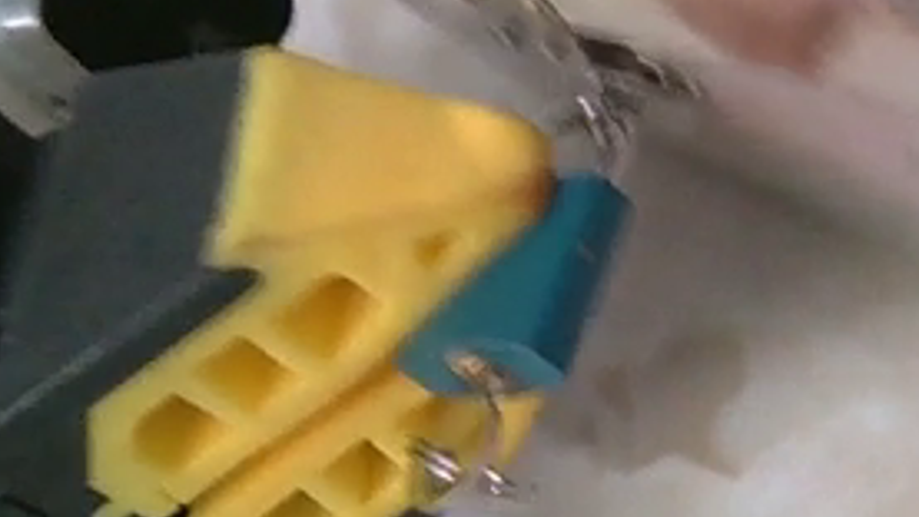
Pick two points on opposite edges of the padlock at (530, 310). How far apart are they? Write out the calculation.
True span ≈ 3.1 cm
Edges: (451, 395), (628, 207)
Span in the image = √((628 - 451)² + (395 - 207)²) = 258 px
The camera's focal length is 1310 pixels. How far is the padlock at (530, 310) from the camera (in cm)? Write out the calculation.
Depth = focal length × true span / span in the image = 1310 × 3.1 / 258 = 15.7 cm
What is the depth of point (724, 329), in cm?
23.5
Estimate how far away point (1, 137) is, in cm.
18.6
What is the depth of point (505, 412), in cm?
16.9
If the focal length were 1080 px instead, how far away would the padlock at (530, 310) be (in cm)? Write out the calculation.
Depth = focal length × true span / span in the image = 1080 × 3.1 / 258 = 13.0 cm
